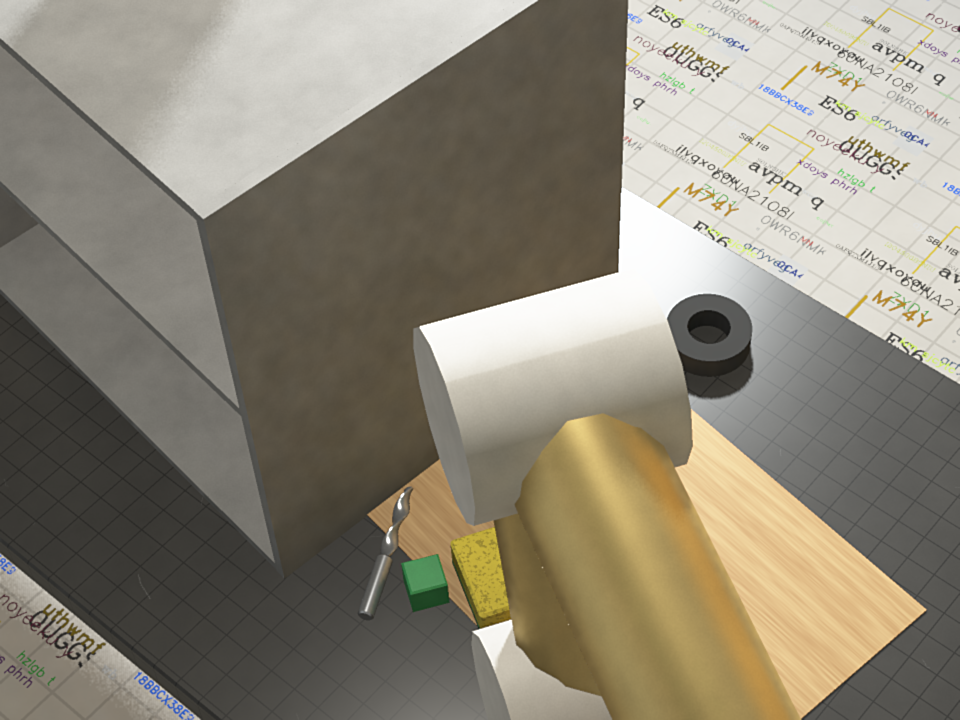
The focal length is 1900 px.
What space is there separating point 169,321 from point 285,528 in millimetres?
163

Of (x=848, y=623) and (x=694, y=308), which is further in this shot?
(x=694, y=308)

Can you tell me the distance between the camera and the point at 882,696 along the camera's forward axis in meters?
1.228

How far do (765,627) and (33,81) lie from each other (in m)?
0.631

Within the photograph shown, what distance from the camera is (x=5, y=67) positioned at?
4.409ft

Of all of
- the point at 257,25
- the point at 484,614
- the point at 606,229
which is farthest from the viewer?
the point at 606,229

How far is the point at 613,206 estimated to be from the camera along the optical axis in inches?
51.59

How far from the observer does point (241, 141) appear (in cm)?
104.1

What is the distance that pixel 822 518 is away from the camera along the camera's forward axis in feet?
4.306

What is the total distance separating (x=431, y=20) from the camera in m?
1.095

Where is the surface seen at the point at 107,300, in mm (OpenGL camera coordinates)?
(-283, 45, -1444)

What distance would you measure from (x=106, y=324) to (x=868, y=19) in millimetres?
1412

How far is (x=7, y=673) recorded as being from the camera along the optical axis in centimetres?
196.3

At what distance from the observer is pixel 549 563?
0.881 metres

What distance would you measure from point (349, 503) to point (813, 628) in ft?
1.059

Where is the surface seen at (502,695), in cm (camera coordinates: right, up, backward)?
(1.2, -17.3, -97.7)

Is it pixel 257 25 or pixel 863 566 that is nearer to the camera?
pixel 257 25

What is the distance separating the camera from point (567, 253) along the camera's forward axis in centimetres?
130.4

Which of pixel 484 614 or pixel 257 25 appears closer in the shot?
pixel 257 25

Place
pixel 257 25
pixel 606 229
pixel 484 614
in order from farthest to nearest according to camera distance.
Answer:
1. pixel 606 229
2. pixel 484 614
3. pixel 257 25

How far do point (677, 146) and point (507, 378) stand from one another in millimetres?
1551

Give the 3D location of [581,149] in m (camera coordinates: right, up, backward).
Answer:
(0.066, 0.137, -1.235)

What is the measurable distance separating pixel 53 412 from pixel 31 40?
37.4cm
